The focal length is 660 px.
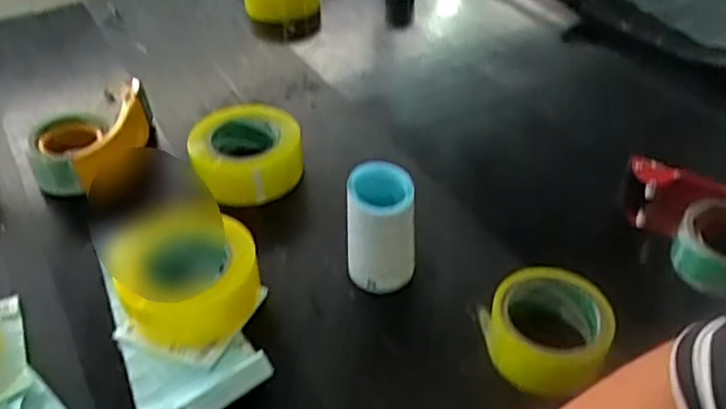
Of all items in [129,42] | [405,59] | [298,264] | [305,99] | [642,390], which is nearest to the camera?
[642,390]

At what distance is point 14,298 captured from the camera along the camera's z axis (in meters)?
0.63

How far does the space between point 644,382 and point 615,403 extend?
1.9 centimetres

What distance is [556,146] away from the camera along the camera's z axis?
1041mm

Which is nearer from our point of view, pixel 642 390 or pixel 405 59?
pixel 642 390

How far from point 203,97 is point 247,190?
29.6 cm

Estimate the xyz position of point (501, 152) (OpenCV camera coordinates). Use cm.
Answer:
(21.4, -8.0, 102.3)

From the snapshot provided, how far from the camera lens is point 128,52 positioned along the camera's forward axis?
106.2 cm

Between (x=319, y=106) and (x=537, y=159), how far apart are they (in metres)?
0.37

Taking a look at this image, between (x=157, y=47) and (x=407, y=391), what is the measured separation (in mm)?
723

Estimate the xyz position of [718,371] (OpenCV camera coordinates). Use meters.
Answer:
(0.164, 0.077, 0.305)

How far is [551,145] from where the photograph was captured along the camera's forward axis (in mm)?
1040

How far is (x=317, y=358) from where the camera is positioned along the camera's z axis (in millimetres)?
586

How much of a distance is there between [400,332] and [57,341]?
310mm

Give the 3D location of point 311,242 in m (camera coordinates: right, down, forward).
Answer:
(-0.054, 0.039, 0.687)

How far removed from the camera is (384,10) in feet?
4.02

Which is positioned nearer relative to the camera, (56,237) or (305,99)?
(56,237)

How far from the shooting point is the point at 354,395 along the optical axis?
1.848ft

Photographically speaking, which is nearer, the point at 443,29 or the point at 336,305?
the point at 336,305

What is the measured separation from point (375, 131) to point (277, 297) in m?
0.34

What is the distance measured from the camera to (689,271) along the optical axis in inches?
24.57

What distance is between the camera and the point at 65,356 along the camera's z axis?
57.9cm

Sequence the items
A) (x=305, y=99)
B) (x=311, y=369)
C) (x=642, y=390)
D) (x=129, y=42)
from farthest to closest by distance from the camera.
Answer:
(x=129, y=42) → (x=305, y=99) → (x=311, y=369) → (x=642, y=390)
